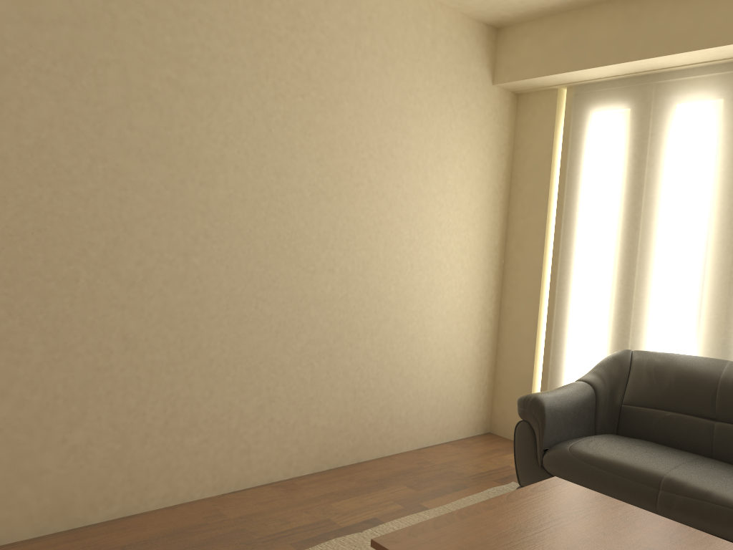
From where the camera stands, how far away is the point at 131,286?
9.87 ft

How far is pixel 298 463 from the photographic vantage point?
148 inches

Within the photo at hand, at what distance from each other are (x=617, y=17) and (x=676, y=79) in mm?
520

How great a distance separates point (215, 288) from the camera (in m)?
3.30

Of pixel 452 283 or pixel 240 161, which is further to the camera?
pixel 452 283

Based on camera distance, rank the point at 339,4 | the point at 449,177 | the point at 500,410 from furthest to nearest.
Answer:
the point at 500,410
the point at 449,177
the point at 339,4

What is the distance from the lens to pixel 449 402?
460 cm

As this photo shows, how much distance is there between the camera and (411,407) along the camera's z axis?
4.34 metres

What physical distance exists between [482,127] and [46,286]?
3.06m

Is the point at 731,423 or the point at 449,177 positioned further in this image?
the point at 449,177

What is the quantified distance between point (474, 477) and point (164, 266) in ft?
7.45

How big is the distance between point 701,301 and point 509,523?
226 cm

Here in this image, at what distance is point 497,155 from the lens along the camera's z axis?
15.4 feet

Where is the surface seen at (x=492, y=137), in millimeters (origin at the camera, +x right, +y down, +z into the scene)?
(924, -1003, 4644)

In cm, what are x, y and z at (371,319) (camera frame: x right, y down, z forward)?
(3, 28, 402)

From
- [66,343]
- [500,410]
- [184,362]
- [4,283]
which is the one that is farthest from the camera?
[500,410]

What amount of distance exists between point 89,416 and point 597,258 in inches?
127

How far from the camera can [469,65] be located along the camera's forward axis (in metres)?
4.41

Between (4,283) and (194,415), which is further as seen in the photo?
(194,415)

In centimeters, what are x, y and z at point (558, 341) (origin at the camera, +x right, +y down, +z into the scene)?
(135, 47, 447)

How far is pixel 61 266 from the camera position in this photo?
110 inches

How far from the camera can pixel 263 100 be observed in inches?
133

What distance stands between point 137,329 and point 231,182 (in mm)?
877
